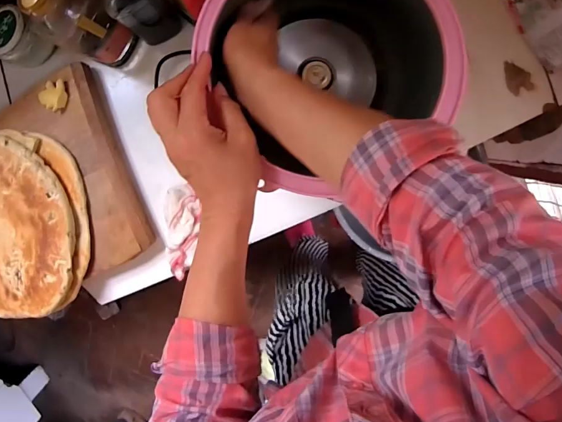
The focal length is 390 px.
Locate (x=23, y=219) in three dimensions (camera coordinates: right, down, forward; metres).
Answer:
(-0.389, 0.019, 0.482)

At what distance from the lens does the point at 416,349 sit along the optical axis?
231mm

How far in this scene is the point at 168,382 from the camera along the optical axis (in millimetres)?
303

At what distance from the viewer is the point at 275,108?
30.0 centimetres

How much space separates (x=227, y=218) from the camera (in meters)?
0.304

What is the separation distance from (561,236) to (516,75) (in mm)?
457

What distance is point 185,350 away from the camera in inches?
11.79

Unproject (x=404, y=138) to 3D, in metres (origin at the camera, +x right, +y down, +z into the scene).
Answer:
(0.077, -0.045, 0.230)

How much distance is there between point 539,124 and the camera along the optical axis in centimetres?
58.5

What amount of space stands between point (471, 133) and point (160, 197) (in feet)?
1.619

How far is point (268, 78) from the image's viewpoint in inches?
11.84

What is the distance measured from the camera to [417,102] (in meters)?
0.463

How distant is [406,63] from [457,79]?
0.148m

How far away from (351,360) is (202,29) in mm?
303

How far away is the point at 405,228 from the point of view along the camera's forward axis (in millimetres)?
231

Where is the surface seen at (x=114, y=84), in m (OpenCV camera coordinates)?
(-0.261, -0.188, 0.530)
